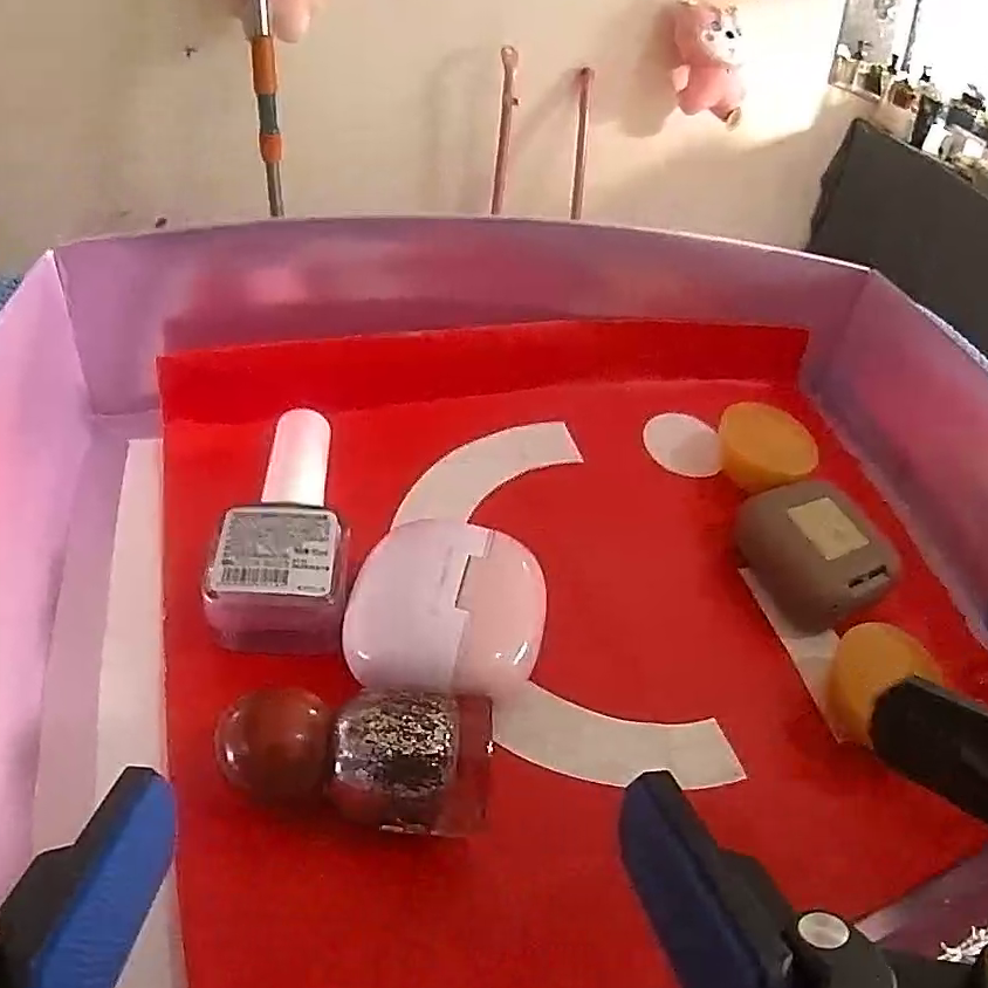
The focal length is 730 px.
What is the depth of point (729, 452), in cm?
22.2
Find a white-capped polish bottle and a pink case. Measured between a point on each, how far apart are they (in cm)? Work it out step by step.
White-capped polish bottle: at (283, 548), depth ~ 17.7 cm
Pink case: at (447, 612), depth ~ 16.1 cm
Offset in the image plane ~ 4.2 cm
Depth offset = 17.7 - 16.1 = 1.6 cm
Distance = sqrt(offset in the image plane**2 + depth offset**2) = sqrt(4.2**2 + 1.6**2) = 4.5 cm
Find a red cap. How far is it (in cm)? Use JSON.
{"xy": [275, 746], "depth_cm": 13.9}
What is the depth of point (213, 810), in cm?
15.1
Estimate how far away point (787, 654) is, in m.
0.188
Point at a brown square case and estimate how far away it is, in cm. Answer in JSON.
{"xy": [816, 554], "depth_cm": 18.9}
